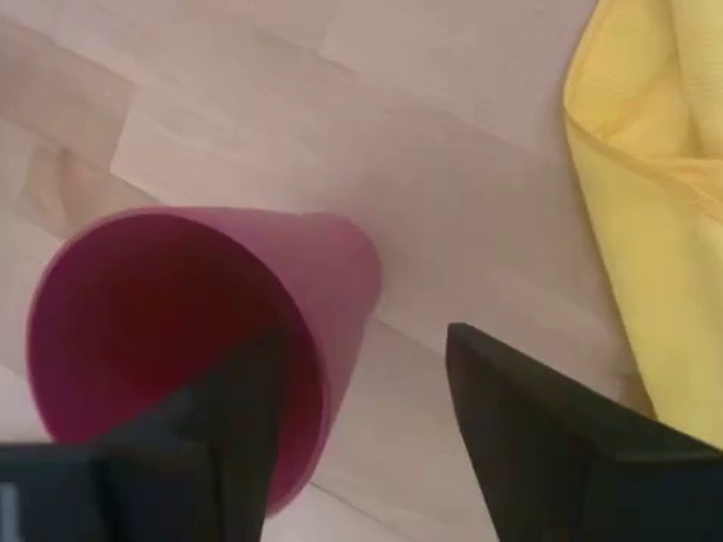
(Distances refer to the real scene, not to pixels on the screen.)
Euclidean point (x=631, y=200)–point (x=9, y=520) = 20.1 centimeters.
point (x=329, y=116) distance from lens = 21.9 centimeters.
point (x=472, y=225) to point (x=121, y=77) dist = 18.5 centimeters.
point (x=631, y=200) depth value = 18.6 centimeters.
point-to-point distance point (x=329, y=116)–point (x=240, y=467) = 17.9 centimeters.
